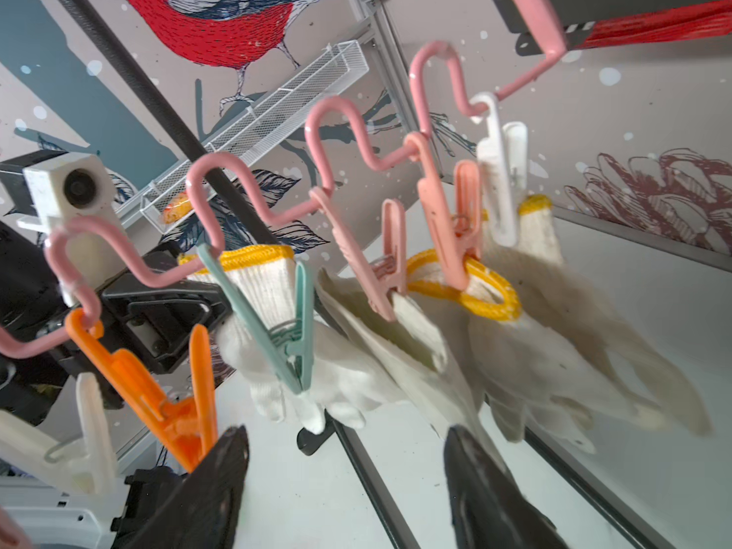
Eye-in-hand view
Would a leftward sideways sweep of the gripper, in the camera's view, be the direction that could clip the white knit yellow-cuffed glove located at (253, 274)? yes
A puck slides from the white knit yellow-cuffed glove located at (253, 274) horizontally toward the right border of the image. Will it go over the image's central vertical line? yes
